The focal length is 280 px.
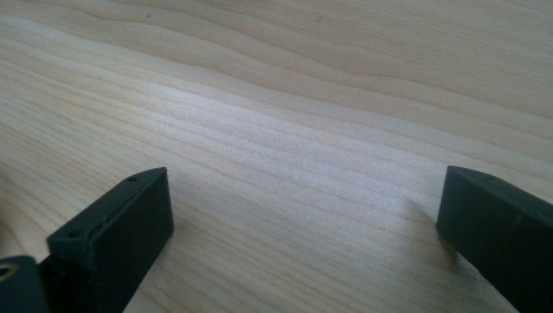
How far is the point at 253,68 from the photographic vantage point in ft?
0.518

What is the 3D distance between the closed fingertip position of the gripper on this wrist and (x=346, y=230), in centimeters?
3.1

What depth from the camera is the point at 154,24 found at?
0.585 feet

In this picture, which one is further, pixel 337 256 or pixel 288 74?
pixel 288 74

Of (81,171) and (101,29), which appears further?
(101,29)

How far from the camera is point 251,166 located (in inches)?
5.22

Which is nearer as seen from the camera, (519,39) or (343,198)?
(343,198)

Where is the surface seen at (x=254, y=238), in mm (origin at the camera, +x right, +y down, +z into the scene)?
(-9, 33, 115)

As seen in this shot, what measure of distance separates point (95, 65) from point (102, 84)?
16 millimetres

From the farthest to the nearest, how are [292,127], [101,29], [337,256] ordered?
[101,29], [292,127], [337,256]

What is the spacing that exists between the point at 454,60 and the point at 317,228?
124mm

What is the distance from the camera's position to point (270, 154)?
13.5 centimetres

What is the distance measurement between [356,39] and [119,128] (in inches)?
5.50

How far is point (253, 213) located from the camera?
120 mm

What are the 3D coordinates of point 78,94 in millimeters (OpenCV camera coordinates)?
(-110, -34, 156)

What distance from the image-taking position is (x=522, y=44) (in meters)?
0.158

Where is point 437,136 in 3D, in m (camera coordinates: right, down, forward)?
(0.077, -0.010, 0.134)

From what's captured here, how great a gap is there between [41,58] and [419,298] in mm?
233

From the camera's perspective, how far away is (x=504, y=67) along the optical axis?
0.152 meters

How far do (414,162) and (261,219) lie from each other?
0.073m

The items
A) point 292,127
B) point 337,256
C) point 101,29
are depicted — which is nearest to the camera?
point 337,256

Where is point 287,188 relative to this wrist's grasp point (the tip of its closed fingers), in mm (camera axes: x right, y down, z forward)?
(-4, 7, 12)

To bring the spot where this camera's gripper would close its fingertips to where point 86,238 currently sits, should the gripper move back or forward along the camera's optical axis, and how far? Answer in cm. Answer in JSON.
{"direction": "back", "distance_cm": 5.9}

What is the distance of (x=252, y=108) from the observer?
0.146 metres

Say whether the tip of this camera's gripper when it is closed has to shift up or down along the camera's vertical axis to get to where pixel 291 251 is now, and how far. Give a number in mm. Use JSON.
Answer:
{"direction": "down", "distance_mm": 31}

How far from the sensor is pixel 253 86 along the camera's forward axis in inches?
6.02

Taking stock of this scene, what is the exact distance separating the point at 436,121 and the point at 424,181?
0.113 ft
